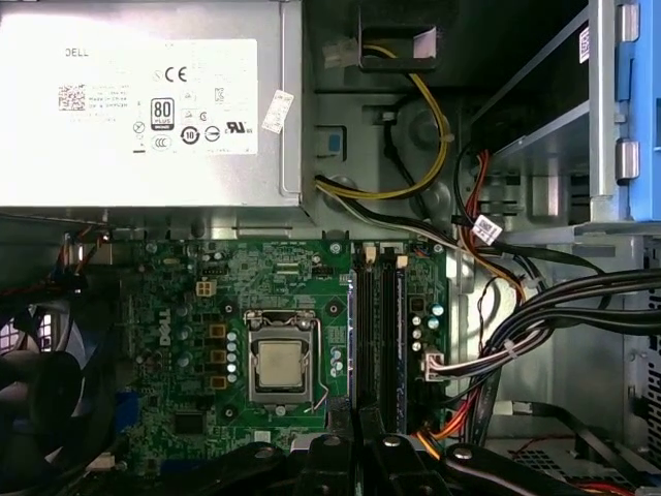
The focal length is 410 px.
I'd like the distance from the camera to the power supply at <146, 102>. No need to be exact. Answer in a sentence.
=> As far as I can tell, the power supply at <146, 102> is 151 millimetres from the camera.
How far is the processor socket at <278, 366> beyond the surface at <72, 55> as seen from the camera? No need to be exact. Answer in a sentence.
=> Taking the surface at <72, 55> as the reference, the processor socket at <278, 366> is farther away by 136 millimetres.
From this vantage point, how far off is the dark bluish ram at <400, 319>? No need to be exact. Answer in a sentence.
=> The dark bluish ram at <400, 319> appears at a camera distance of 280 millimetres.
